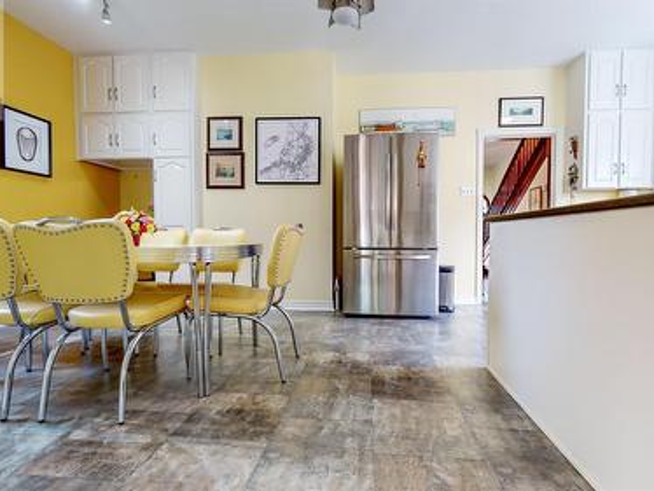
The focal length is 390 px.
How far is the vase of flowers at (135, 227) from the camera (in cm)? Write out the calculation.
Edge pixels: (116, 213), (139, 244)
Physical size: about 21.7 cm
Size in the image = sqrt((139 - 116)^2 + (244 - 213)^2) = 39 px
Depth = focal length * physical size / size in the image = 390 * 21.7 / 39 = 217.0 cm
